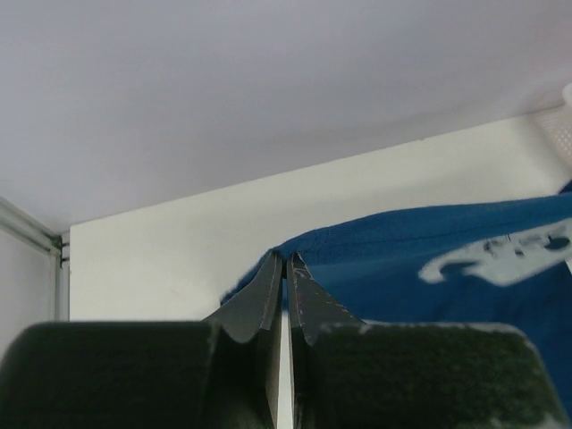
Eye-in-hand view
Q: From the camera's point of view, how much farther is the point at (215, 190) than the point at (409, 356) in meters?
A: 0.629 meters
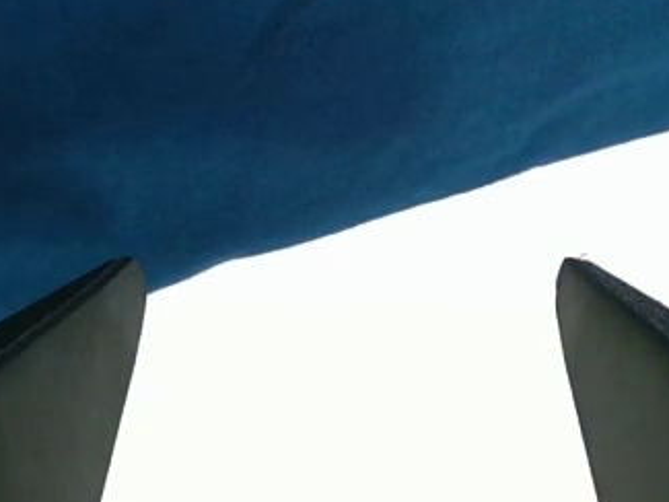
Q: From the camera's point of view, how much farther is the point at (416, 87) than the point at (649, 437) in meters?
A: 0.060 meters
